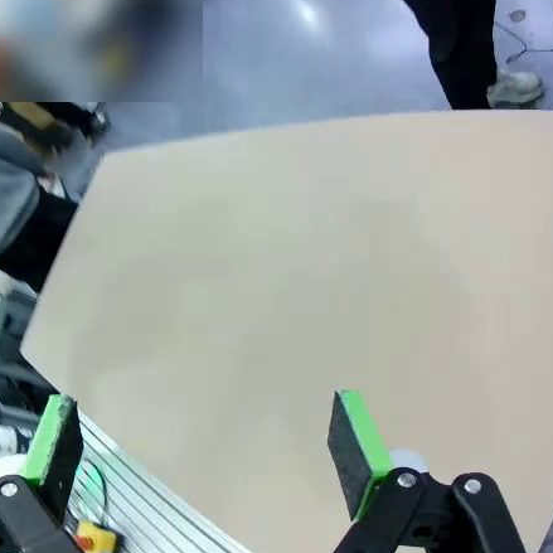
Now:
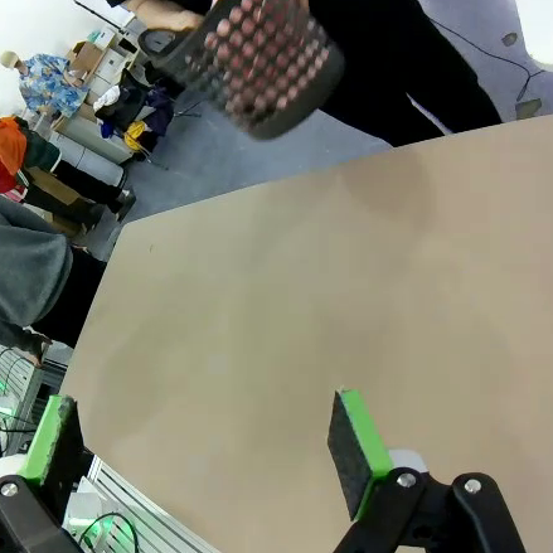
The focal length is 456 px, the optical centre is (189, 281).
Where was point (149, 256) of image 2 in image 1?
[131, 192]
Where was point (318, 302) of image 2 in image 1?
[317, 266]
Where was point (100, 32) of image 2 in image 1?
out of view
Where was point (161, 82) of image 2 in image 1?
[148, 9]
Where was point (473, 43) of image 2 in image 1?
hidden
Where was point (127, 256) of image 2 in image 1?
[107, 190]
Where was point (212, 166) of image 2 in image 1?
[194, 99]
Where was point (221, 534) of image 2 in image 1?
[200, 496]
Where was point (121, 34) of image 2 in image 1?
out of view
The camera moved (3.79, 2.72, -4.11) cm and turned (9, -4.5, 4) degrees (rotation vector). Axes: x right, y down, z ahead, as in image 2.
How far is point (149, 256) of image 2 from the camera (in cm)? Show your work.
In image 1: (131, 192)
Lens distortion: small
Without the rotation = (131, 192) rotated by (-9, 4.5, -4) degrees = (164, 268)
Shift in x = 164 − 149 = 15 px
Pixels from centre = 164 − 189 = -25 px
Depth = (focal length × move right − pixels from centre × move ahead) / shift = (456 × 3.79 − (-25) × (-4.11)) / 15 = (1728.24 − 102.75) / 15 = 1625.49 / 15 = 108.4 cm
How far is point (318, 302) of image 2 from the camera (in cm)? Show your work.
In image 1: (317, 266)
Lens distortion: small
Without the rotation = (317, 266) rotated by (-9, 4.5, -4) degrees = (359, 328)
Shift in x = 359 − 318 = 41 px
Pixels from centre = 359 − 189 = 170 px
Depth = (focal length × move right − pixels from centre × move ahead) / shift = (456 × 3.79 − 170 × (-4.11)) / 41 = (1728.24 − (-698.7)) / 41 = 2426.94 / 41 = 59.2 cm
